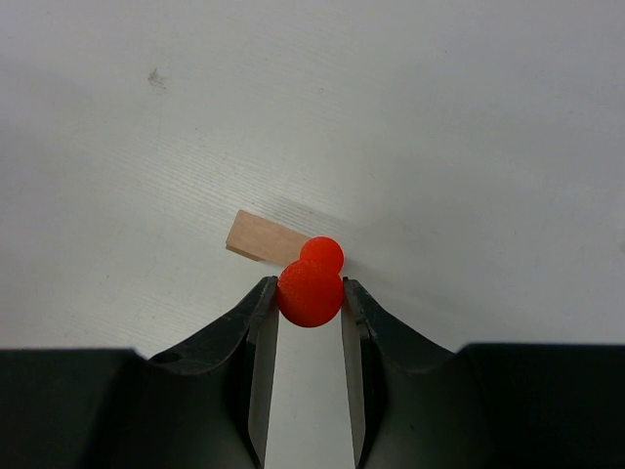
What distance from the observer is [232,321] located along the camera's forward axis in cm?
9.7

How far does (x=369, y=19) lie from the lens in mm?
326

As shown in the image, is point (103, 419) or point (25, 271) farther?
point (25, 271)

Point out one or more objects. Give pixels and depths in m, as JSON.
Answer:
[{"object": "bright red-orange wooden cylinder", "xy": [322, 251], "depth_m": 0.205}, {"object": "tan rectangular wooden block", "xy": [262, 236], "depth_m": 0.256}]

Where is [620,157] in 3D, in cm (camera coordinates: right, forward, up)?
(26.1, 31.8, 6.3)

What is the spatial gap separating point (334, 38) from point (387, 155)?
0.361 ft

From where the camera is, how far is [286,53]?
325 mm

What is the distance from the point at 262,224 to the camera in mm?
256

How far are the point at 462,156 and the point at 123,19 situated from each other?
312 millimetres

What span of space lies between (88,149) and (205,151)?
10.0 cm

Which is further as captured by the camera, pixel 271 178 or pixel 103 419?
pixel 271 178

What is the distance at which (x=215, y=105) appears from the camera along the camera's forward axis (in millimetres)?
324

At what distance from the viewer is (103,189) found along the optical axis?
1.055 feet

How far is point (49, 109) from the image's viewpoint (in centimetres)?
32.5

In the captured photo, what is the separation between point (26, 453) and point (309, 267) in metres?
0.11

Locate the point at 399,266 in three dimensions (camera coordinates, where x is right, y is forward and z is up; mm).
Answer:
(74, 316, -27)

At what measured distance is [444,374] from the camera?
3.7cm

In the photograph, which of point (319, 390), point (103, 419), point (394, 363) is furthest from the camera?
point (319, 390)
